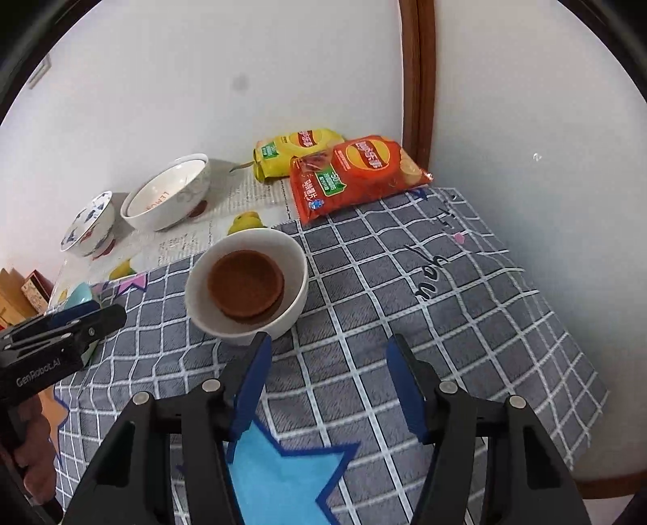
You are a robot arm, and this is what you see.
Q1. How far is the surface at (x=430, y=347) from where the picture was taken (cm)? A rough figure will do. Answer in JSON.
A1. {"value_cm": 21}

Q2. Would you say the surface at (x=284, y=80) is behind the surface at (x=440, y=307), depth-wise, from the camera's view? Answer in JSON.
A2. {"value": true}

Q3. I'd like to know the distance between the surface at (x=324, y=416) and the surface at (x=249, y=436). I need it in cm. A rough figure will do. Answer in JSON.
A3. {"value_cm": 7}

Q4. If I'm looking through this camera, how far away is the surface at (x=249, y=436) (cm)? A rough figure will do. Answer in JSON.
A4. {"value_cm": 18}

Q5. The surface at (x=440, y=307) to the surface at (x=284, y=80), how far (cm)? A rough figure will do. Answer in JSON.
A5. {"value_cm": 48}

